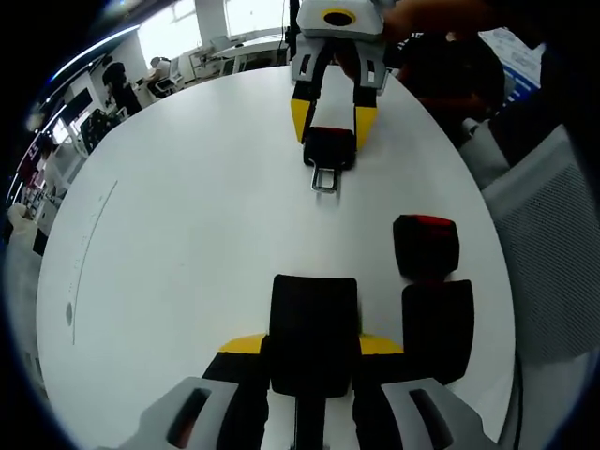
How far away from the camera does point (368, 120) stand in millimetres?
159

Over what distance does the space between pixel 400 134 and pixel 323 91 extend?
172mm

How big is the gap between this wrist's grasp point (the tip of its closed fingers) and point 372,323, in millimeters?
42

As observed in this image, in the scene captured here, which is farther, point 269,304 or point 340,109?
point 340,109

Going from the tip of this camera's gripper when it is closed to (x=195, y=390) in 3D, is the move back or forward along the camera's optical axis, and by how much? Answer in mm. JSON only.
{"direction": "back", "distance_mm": 68}

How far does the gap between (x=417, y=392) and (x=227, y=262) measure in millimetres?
150

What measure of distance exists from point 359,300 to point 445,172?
19.1cm

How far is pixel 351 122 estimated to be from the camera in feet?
0.766

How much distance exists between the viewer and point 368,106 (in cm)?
15.4

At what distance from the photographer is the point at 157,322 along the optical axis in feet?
0.407

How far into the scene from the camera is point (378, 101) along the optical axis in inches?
10.73

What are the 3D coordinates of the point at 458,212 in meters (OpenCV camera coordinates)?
(0.159, -0.029, 0.168)

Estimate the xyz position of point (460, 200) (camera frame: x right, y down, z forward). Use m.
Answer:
(0.171, -0.045, 0.175)

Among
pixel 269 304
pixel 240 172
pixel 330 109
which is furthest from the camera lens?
pixel 330 109

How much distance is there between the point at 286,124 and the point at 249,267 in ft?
0.645

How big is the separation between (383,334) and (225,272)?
0.419 ft

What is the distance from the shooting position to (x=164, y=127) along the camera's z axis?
0.277 meters

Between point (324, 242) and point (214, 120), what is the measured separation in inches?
11.01

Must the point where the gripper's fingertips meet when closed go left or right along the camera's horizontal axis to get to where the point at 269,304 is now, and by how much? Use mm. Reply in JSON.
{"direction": "left", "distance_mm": 32}

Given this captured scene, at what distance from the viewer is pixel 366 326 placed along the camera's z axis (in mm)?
126

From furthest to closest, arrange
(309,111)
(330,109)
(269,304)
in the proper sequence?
1. (330,109)
2. (309,111)
3. (269,304)

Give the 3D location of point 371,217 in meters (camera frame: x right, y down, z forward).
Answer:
(0.053, -0.019, 0.164)

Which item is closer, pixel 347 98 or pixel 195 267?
pixel 195 267

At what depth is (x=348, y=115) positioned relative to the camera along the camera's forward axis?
9.56 inches

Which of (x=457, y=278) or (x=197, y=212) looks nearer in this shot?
(x=457, y=278)

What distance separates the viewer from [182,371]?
10.7 centimetres

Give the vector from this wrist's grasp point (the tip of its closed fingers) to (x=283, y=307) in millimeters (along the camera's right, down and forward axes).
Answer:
(-18, -22, -15)
